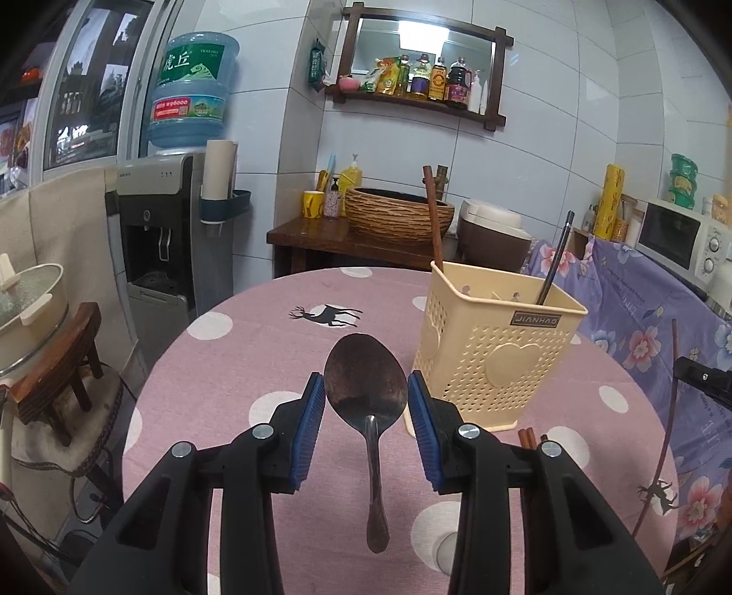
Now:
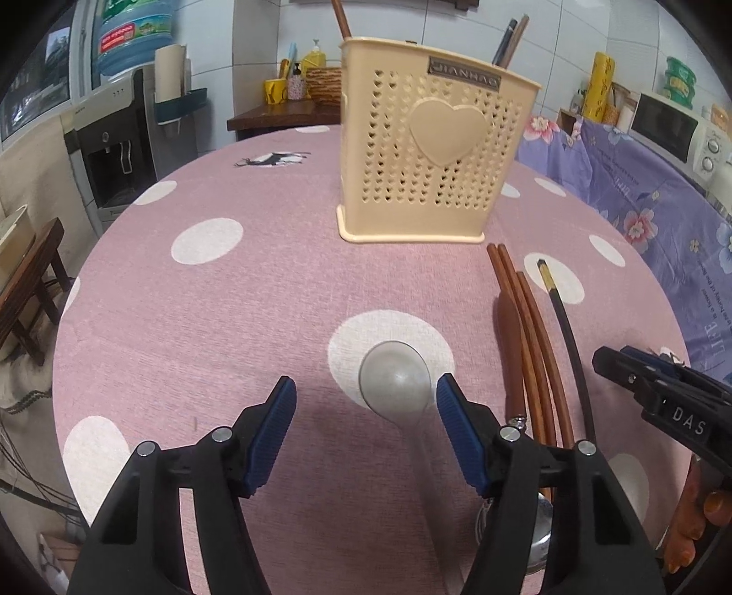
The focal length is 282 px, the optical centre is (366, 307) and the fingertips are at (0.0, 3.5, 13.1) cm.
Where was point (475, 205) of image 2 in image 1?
[515, 405]
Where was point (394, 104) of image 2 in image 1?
[478, 350]
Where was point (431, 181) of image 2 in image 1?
[489, 396]
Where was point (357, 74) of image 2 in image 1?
[457, 328]
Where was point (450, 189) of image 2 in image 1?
[501, 399]
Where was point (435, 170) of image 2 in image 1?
[494, 390]
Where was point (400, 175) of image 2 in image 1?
[467, 394]
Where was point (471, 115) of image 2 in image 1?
[531, 350]
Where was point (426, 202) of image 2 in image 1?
[481, 409]
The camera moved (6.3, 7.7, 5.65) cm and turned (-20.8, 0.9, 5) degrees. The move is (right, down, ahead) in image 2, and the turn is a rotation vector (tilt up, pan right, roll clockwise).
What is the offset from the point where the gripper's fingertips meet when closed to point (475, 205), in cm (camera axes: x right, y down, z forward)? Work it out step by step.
Same point in image 1: (515, 405)
Lens distortion: too large to triangulate
Estimated depth ~ 21.2 cm
Right of the camera ~ 9.1 cm
Down from the camera ~ -8.5 cm
Offset = (right, down, depth) - fingertips = (9.1, -8.5, 21.2) - (0.0, 3.5, 13.1) = (9.1, -12.0, 8.1) cm
Between the fingers? no
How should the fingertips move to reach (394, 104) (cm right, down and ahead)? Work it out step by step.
Same point in image 1: (478, 350)
Lens distortion: too large to triangulate
Estimated depth ~ 13.9 cm
Right of the camera ~ 1.7 cm
Down from the camera ~ -12.4 cm
Offset = (right, down, depth) - fingertips = (1.7, -12.4, 13.9) - (0.0, 3.5, 13.1) = (1.7, -15.9, 0.8) cm
Between the fingers? no
